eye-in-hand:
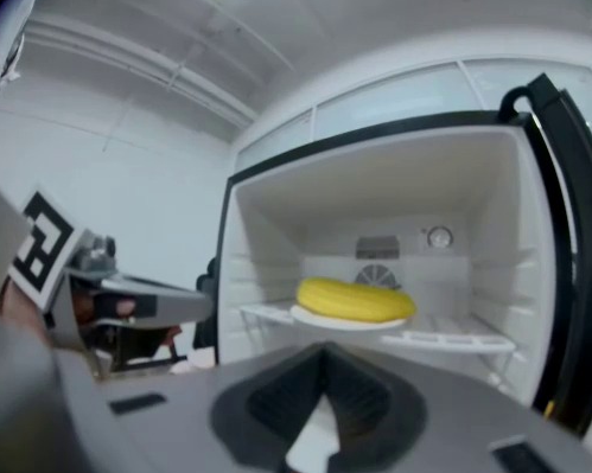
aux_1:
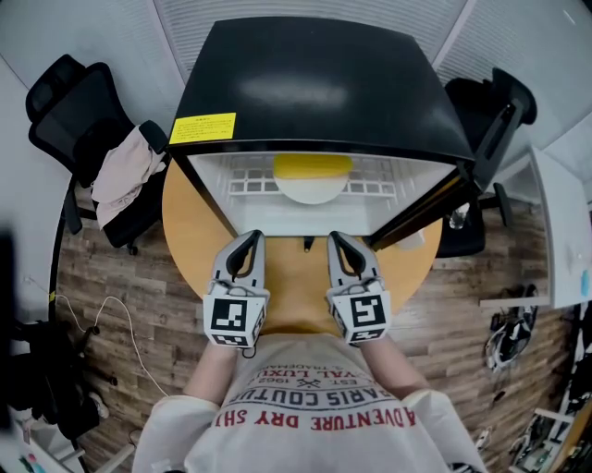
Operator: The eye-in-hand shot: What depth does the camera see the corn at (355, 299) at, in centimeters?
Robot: 17.6
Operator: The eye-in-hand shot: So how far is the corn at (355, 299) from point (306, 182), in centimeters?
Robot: 16.0
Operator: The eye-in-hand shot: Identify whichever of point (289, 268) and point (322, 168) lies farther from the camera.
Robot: point (289, 268)
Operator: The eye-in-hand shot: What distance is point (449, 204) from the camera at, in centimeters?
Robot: 21.5
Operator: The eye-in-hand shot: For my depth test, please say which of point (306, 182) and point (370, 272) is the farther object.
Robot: point (370, 272)
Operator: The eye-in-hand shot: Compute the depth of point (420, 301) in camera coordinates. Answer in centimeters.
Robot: 24.6
